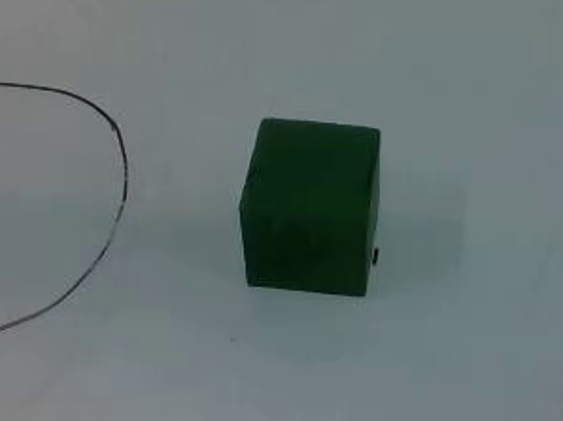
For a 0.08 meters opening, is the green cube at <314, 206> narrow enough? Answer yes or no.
Yes.
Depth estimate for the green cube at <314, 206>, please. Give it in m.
0.431 meters.
